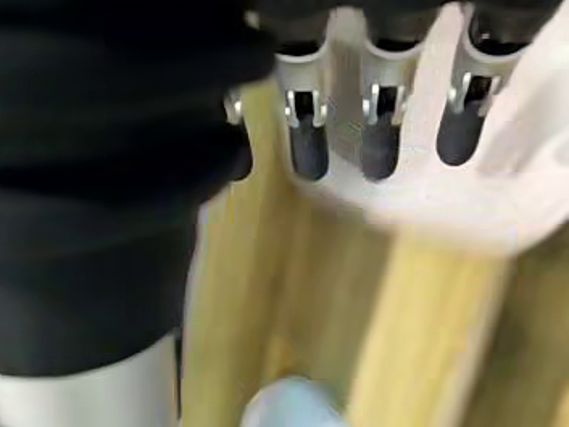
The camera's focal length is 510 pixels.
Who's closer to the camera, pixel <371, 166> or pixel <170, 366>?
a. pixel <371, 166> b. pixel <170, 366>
b
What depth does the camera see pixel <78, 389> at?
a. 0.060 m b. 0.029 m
a
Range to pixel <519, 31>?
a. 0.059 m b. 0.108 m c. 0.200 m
b
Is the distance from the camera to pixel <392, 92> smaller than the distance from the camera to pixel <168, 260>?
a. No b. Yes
a
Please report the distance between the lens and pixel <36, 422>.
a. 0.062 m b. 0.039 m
a
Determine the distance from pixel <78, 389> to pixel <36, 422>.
0.008 m
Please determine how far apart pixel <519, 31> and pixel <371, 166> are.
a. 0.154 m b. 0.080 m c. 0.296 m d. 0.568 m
b
